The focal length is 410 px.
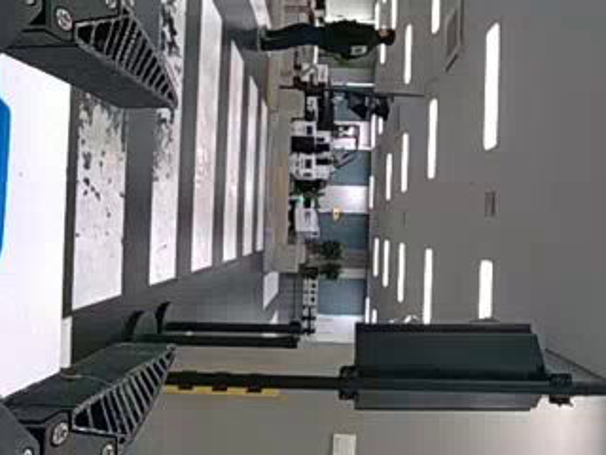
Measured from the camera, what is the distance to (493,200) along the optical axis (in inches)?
159.15

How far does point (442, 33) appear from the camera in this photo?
605.0cm

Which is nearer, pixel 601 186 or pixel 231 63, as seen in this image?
pixel 601 186

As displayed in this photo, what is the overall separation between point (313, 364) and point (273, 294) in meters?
5.208

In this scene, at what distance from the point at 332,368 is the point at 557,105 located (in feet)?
8.153

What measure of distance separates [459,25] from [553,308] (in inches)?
158.96

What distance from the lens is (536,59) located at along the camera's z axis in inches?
127.77

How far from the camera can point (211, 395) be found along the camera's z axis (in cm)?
224.4

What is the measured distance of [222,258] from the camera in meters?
4.056

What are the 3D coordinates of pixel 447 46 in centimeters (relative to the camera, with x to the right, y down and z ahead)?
(207.5, -259.4, 572.0)

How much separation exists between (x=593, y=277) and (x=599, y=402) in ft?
2.430

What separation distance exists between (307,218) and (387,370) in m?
7.887

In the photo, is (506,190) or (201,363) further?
(506,190)

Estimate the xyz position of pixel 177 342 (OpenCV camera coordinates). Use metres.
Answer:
(-0.689, 0.631, 2.291)

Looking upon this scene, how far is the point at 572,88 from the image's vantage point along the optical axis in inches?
106.72

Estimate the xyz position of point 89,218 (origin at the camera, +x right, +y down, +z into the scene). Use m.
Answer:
(-0.922, -0.037, 1.825)

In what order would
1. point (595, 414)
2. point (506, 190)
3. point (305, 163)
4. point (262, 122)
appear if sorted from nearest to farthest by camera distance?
point (595, 414) → point (506, 190) → point (262, 122) → point (305, 163)

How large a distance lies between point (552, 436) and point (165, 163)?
8.906ft

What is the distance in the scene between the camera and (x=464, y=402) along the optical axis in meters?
1.547

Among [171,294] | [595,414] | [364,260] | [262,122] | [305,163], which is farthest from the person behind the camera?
[364,260]

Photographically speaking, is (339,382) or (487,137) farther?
(487,137)

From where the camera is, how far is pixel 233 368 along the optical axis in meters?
2.360

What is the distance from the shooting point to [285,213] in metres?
7.039
